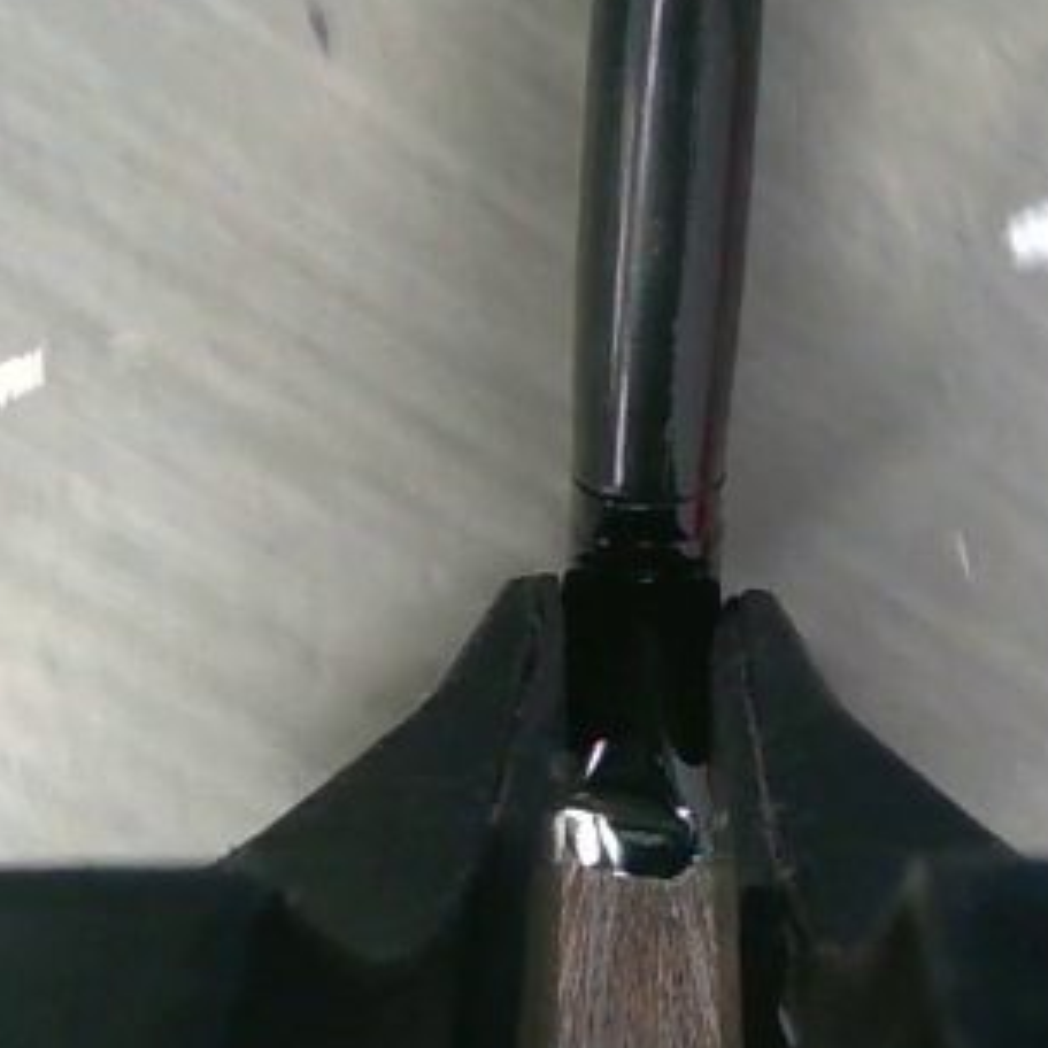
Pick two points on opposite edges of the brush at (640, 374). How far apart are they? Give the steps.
Real span ≈ 1.3 cm
Endpoints: (579, 372), (730, 378)
Apparent span = √((730 - 579)² + (378 - 372)²) = 151 px
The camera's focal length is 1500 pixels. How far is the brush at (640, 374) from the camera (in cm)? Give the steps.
Distance from the camera = focal length · real span / apparent span = 1500 · 1.3 / 151 = 12.9 cm
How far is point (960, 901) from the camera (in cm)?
3.8
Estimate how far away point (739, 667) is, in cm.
11.5
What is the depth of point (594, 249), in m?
0.13
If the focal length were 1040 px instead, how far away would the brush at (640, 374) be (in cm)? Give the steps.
Distance from the camera = focal length · real span / apparent span = 1040 · 1.3 / 151 = 9.0 cm
